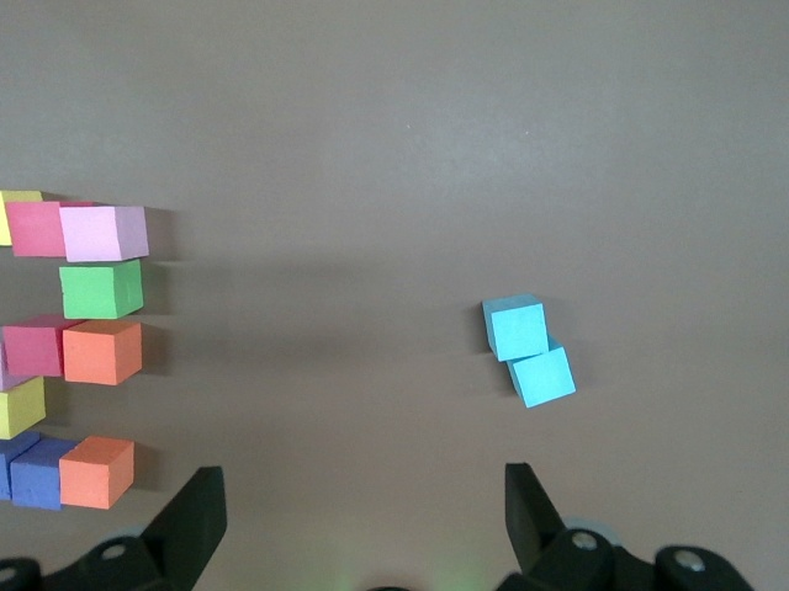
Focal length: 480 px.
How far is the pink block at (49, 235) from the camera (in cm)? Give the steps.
True size ≈ 5.9 cm
Edge pixels: (49, 202), (49, 256)
Size in pixels = 256 - 202 = 54 px
Depth = focal length * true size / size in pixels = 480 * 5.9 / 54 = 52.4 cm
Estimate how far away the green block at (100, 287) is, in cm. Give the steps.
True size ≈ 6.1 cm
Edge pixels: (99, 264), (103, 318)
Size in pixels = sqrt((103 - 99)^2 + (318 - 264)^2) = 54 px
Depth = focal length * true size / size in pixels = 480 * 6.1 / 54 = 54.2 cm
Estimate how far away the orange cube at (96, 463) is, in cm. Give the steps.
True size ≈ 8.9 cm
Edge pixels: (96, 436), (96, 507)
Size in pixels = 507 - 436 = 71 px
Depth = focal length * true size / size in pixels = 480 * 8.9 / 71 = 60.2 cm
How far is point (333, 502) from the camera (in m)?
0.65
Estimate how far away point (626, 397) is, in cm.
61.6
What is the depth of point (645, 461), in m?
0.64
